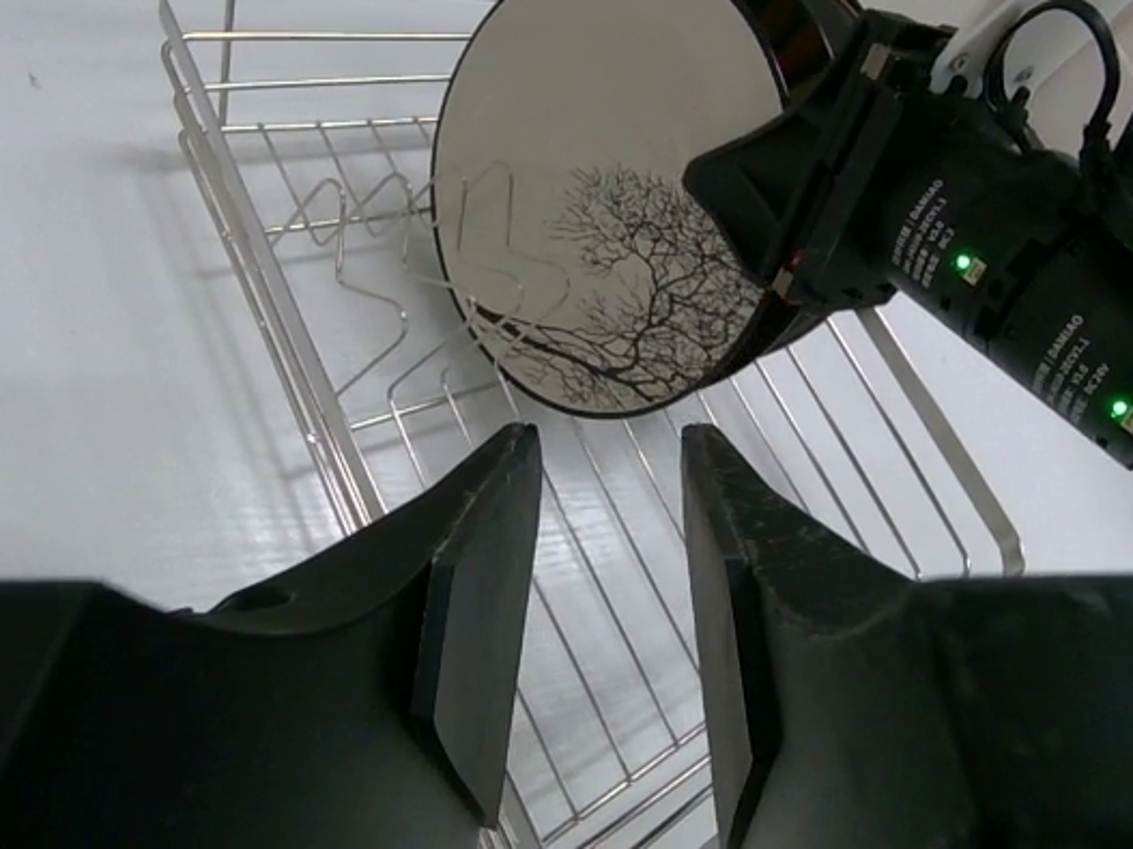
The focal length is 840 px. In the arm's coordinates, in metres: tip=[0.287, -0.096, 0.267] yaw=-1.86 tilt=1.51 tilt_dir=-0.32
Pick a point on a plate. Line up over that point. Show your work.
Plate: pixel (622, 63)
Spot straight below the gripper: (311, 711)
Offset right in the picture ~ 0.047 m
Offset up in the picture ~ 0.245 m
Picture right, in the arm's axes = (cos(yaw), sin(yaw)) = (cos(-1.86), sin(-1.86)) = (-0.285, -0.958)
Picture up, in the arm's axes = (-sin(yaw), cos(yaw)) = (0.958, -0.285)
Move = offset right * picture right + offset up * picture up = 0.047 * (-0.285, -0.958) + 0.245 * (0.958, -0.285) = (0.221, -0.115) m
New position = tip + move = (0.287, -0.096) + (0.221, -0.115) = (0.508, -0.211) m
Length of the move = sqrt(0.221**2 + (-0.115)**2) = 0.249 m
Already lined up (within 0.02 m)? 0.249 >= 0.02, so no
